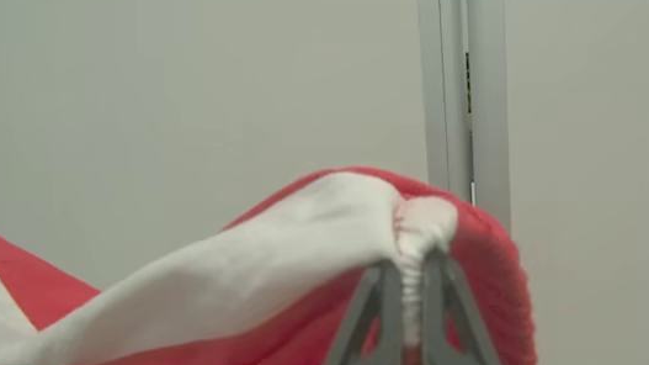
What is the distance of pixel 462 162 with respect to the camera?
0.537m

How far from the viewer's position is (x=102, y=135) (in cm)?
73.3

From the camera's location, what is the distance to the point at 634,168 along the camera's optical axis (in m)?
0.460

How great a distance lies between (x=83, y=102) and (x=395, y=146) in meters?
0.389

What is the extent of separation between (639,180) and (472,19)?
19.6 centimetres

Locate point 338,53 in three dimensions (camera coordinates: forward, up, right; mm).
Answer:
(590, 122, 12)

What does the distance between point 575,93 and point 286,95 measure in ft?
0.912

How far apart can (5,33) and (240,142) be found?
0.358 m

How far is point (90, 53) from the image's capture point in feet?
2.404

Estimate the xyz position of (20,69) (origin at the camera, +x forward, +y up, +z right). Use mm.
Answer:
(786, 135, -365)

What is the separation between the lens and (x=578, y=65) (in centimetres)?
47.9

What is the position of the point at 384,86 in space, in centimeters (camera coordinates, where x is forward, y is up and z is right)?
(56.9, 8.9, 5.4)

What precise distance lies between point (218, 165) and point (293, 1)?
0.185m

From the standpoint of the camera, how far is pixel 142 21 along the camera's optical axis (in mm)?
695

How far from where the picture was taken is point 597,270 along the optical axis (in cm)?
47.7

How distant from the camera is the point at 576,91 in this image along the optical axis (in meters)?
0.481

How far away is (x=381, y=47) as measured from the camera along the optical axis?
56.9cm

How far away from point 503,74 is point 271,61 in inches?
9.21
